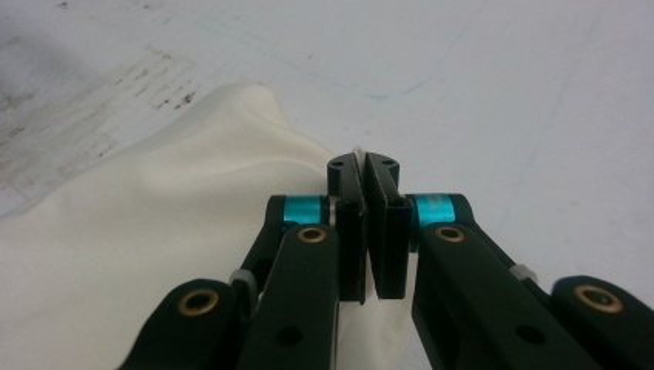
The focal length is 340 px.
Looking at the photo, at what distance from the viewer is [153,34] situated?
252 mm

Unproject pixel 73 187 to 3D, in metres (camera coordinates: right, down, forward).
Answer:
(-0.128, 0.001, 0.168)

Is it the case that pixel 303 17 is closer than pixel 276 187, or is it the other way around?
pixel 276 187

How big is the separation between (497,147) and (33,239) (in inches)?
9.25

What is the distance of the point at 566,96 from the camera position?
0.20m

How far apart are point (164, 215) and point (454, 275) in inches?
5.58

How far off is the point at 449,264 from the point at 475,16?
9.59 inches

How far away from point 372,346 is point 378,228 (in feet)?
0.23

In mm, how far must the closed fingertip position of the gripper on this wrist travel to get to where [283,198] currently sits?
29

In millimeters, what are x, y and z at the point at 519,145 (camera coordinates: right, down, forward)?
(104, -21, 179)

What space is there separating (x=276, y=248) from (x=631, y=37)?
0.28 meters

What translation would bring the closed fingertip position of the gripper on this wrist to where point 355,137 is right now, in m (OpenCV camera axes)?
(0.007, -0.033, 0.075)

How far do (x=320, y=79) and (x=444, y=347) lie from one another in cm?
18.1

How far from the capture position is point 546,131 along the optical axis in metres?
0.18

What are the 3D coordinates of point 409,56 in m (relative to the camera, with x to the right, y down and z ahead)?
(0.055, -0.086, 0.223)

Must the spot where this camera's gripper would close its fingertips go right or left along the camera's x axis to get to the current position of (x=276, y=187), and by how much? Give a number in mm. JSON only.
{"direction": "left", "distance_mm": 33}

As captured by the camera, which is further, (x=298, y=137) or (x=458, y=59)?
(x=458, y=59)

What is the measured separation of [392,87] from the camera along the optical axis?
8.20 inches

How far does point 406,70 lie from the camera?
216mm

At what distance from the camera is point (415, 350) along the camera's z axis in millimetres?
129

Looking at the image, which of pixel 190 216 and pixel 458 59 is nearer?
pixel 190 216

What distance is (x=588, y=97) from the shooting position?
0.643ft

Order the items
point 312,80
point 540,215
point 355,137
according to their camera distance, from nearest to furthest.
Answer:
1. point 540,215
2. point 355,137
3. point 312,80

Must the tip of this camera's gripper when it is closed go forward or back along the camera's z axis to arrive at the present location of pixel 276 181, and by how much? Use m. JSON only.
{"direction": "forward", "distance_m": 0.056}

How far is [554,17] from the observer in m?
0.24

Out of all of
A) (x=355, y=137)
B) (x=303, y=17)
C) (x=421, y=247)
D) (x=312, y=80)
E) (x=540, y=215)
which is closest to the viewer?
(x=421, y=247)

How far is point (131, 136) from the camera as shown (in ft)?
0.64
